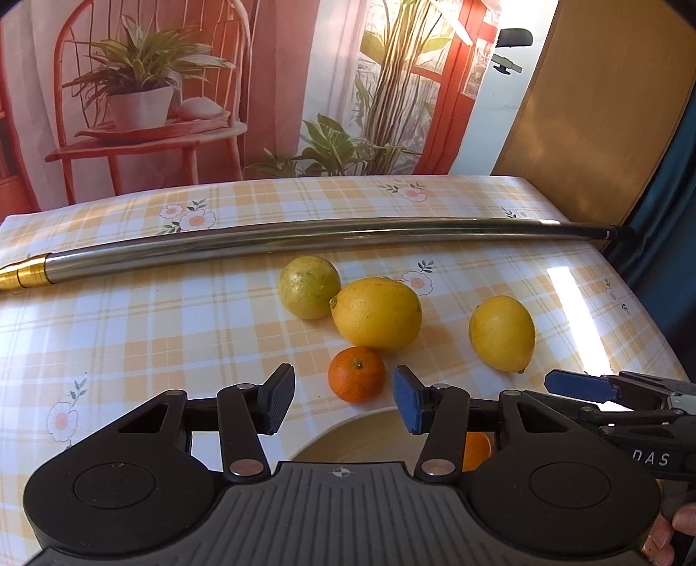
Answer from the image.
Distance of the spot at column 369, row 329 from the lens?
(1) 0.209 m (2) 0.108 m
1

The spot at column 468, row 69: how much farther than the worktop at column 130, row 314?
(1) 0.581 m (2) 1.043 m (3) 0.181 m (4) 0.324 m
4

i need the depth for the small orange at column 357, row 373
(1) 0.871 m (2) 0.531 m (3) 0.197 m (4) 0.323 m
3

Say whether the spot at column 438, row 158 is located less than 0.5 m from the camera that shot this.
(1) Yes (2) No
2

